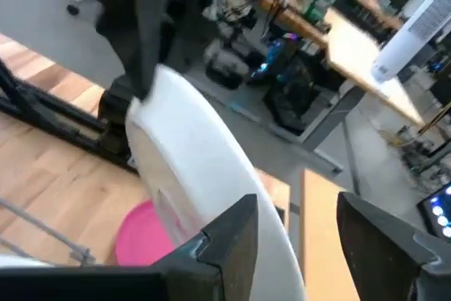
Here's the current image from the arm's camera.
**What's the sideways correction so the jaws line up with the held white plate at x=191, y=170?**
2.0 in left.

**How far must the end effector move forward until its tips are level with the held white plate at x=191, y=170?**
2.0 in.

